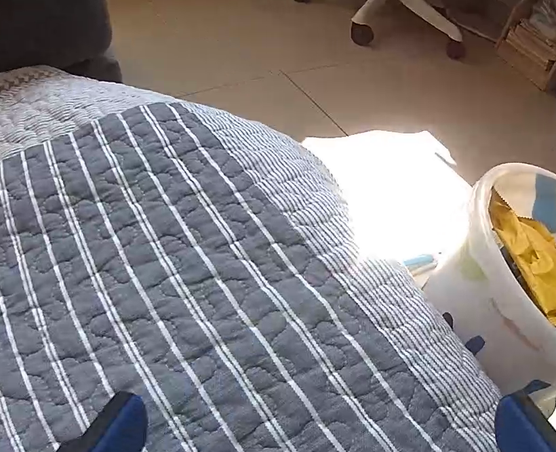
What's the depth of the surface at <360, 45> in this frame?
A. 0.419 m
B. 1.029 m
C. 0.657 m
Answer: B.
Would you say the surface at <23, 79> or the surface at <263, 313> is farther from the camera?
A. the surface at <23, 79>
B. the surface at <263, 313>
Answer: A.
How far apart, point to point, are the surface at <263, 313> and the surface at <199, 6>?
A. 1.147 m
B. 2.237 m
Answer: A.
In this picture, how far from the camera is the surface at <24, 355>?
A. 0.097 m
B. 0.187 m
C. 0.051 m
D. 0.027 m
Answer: B.
